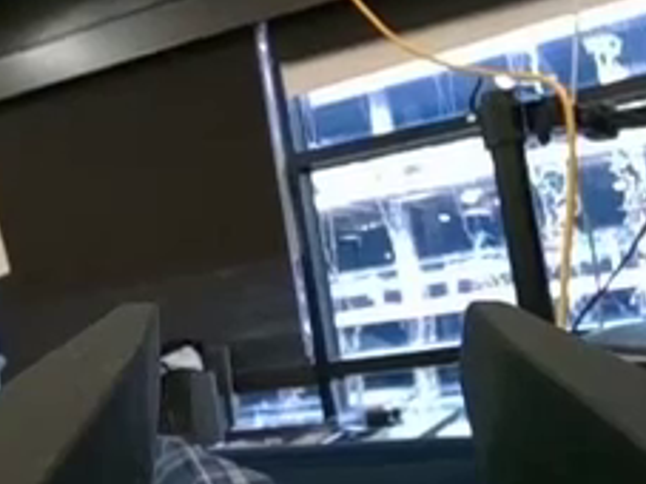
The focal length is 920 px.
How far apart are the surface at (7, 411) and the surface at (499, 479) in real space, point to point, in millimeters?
About 51 mm.
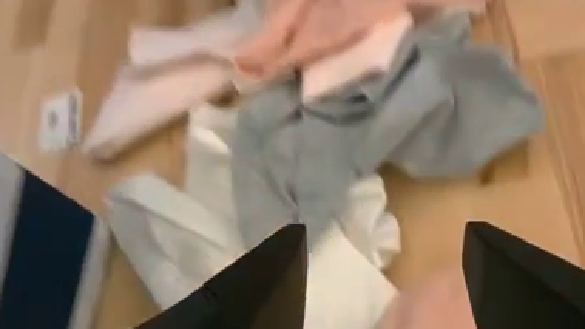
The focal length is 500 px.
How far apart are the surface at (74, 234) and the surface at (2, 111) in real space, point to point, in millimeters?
About 205 mm.
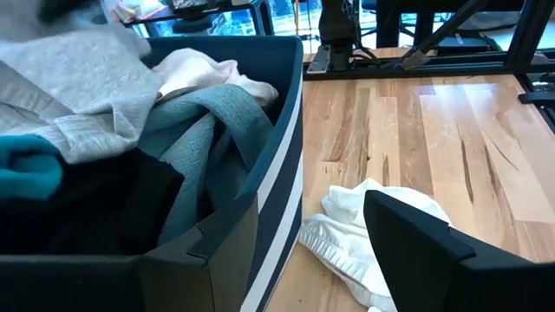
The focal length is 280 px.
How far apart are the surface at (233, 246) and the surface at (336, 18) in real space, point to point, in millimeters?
About 832 mm.
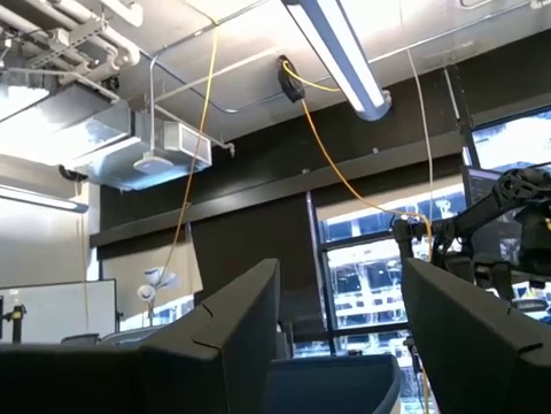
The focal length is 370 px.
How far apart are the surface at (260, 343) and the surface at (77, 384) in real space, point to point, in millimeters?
About 48 mm.
